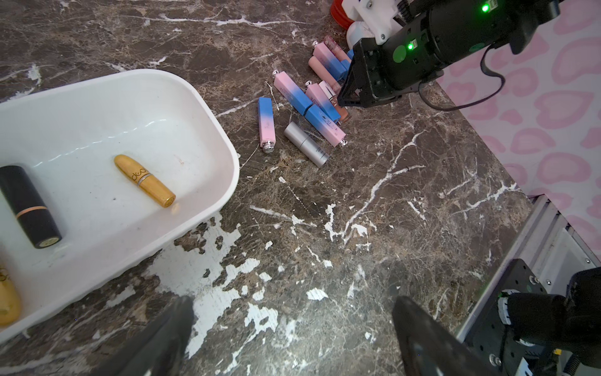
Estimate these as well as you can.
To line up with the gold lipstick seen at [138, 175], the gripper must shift left.
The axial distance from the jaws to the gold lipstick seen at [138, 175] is 14.8cm.
